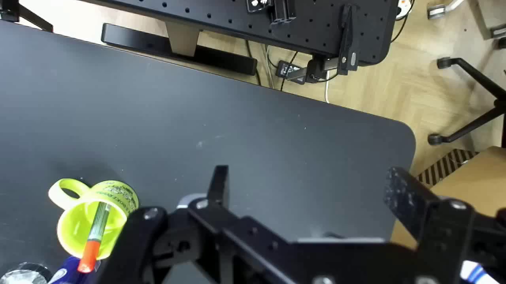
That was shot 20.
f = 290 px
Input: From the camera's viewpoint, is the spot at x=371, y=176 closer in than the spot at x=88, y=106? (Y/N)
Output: N
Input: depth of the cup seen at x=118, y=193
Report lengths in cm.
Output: 42.3 cm
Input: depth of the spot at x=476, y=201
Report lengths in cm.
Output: 116.8 cm
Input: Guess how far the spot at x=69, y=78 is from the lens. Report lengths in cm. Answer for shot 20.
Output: 43.5 cm
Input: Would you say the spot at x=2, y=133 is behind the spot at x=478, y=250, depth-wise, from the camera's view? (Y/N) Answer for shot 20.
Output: Y
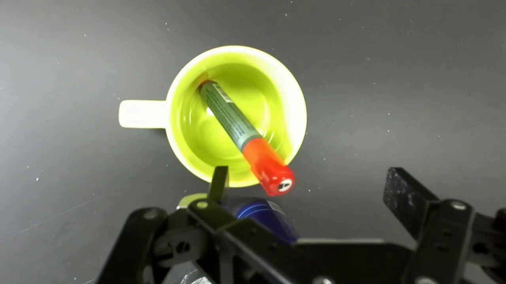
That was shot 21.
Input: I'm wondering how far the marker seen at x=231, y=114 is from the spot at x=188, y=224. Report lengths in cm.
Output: 10.4 cm
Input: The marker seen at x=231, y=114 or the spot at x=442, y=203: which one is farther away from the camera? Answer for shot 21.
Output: The marker seen at x=231, y=114
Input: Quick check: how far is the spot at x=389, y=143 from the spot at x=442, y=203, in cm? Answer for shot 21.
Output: 19.1 cm
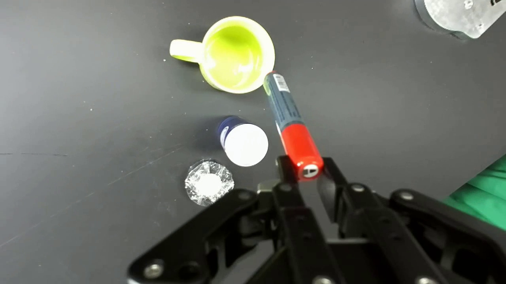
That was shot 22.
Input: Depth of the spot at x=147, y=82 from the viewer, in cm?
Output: 40.9 cm
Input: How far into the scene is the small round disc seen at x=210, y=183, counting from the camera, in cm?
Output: 43.8 cm
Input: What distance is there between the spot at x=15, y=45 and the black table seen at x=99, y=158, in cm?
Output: 17.2 cm
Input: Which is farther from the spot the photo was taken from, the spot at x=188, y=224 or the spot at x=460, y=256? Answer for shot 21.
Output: The spot at x=188, y=224
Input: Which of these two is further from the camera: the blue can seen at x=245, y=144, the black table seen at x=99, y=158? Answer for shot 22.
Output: The black table
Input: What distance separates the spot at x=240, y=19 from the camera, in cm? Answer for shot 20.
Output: 45.5 cm
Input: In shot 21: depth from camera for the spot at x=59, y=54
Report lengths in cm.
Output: 24.6 cm
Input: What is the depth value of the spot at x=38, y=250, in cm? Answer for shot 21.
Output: 25.8 cm
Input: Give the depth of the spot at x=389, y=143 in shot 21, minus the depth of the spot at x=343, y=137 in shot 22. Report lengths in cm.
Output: -20.2 cm
